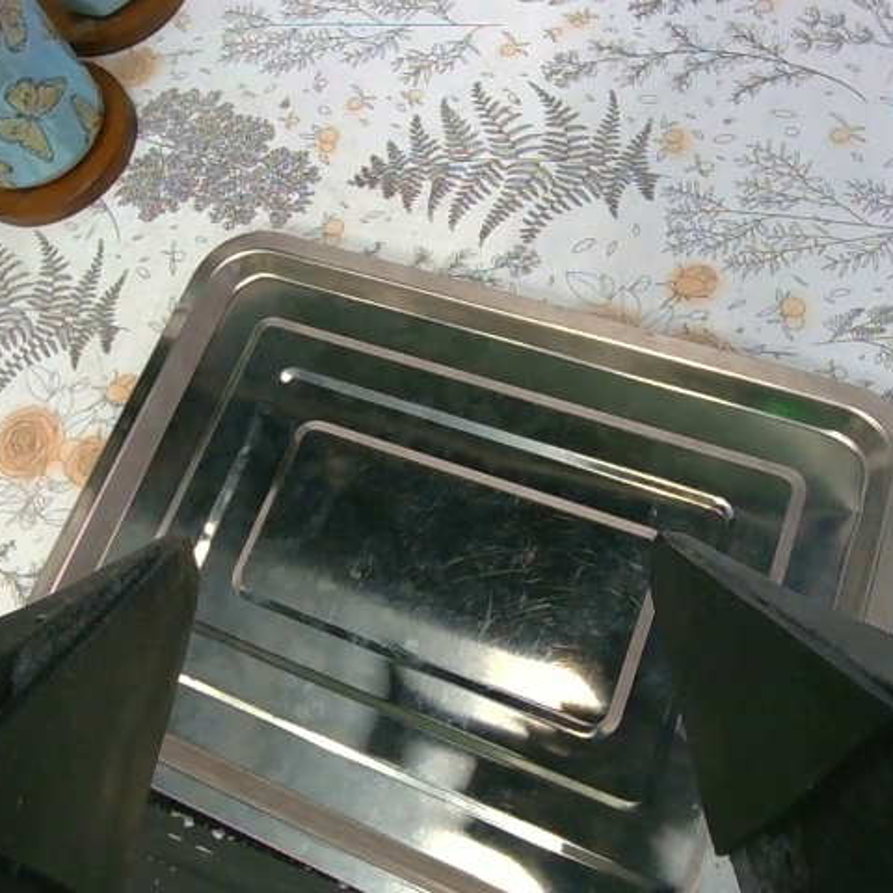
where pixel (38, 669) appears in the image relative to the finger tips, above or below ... below
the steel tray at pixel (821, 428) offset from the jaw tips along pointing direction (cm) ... 15
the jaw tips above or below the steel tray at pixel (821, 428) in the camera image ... below
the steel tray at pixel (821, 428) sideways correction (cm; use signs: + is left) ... -17
